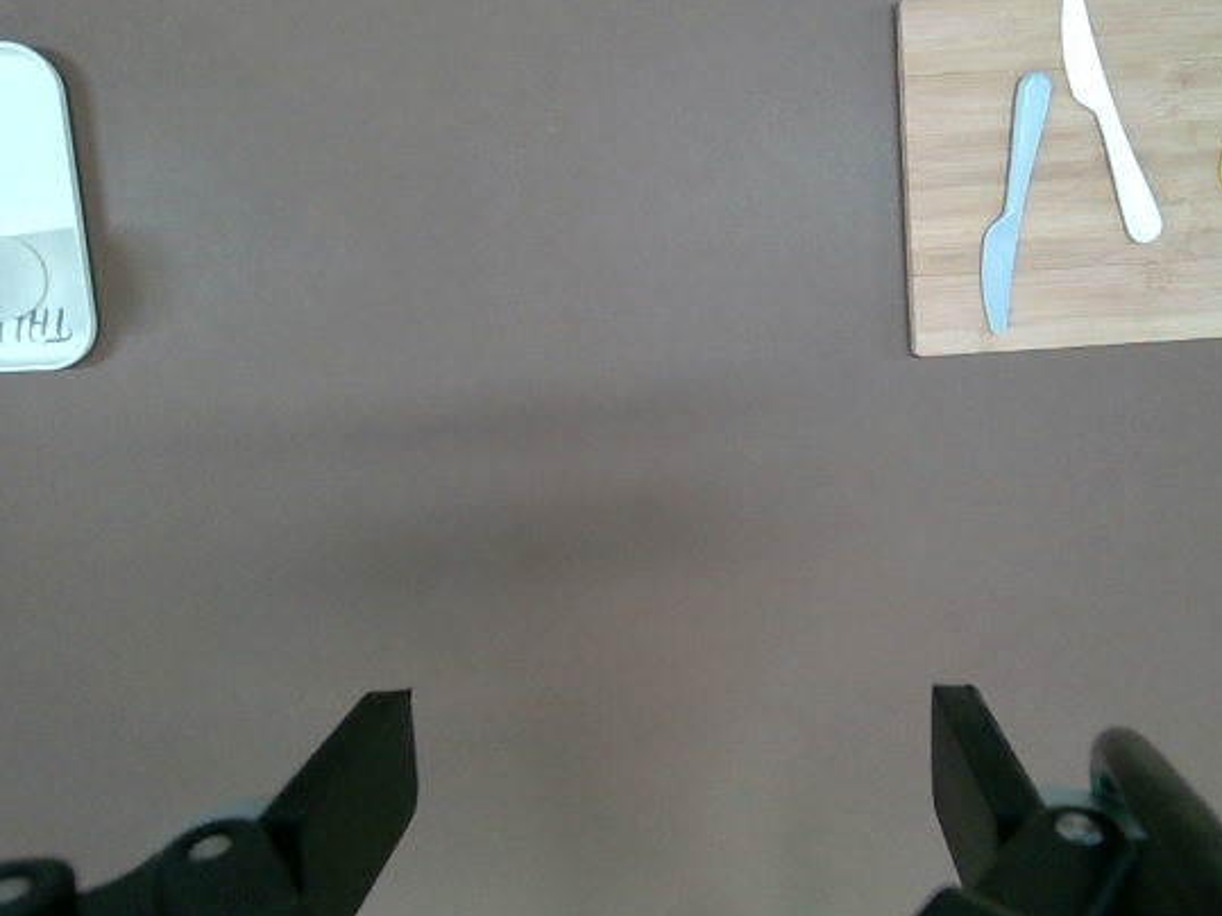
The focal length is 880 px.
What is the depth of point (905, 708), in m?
0.652
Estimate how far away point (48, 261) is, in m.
0.606
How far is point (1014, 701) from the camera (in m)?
0.651
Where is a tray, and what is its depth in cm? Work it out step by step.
Pixel: (35, 105)
Edge pixels: (49, 62), (49, 370)
Size in the image = 370 − 62 = 308 px
Actual size ≈ 21.1 cm
Depth = focal length × actual size ÷ size in the image = 880 × 21.1 ÷ 308 = 60.3 cm
